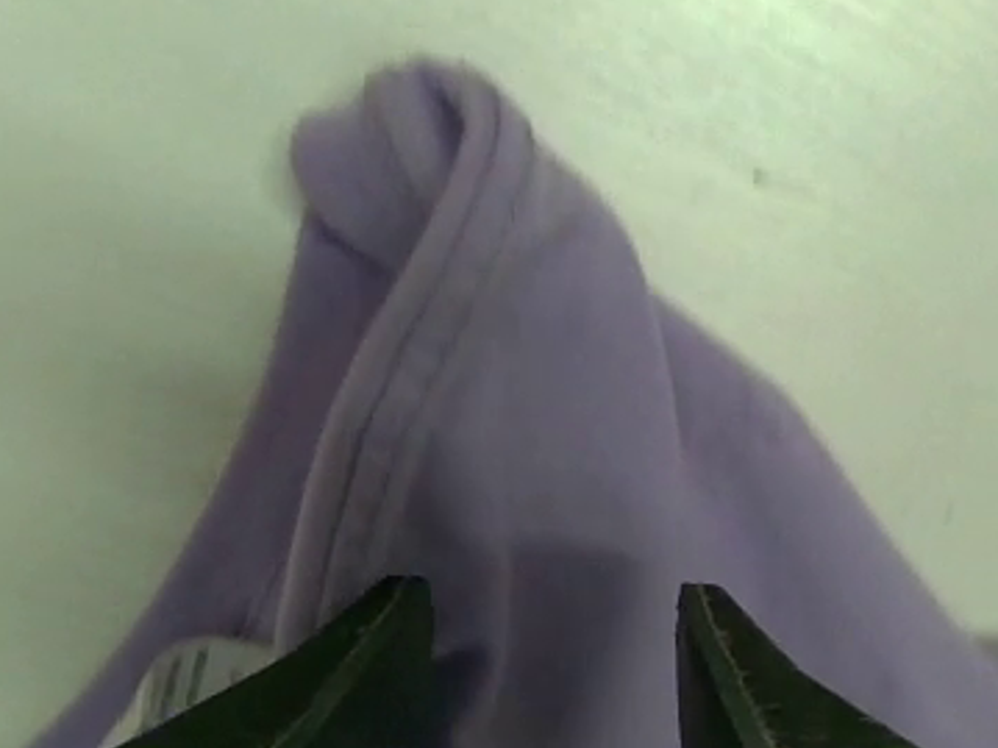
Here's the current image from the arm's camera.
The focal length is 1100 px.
does the tool need to go right to center on the lilac t-shirt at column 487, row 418
No.

How far forward of the tool tip is the lilac t-shirt, along the tool axis? Roughly is fine. Tell me briefly.
0.03 metres or so.

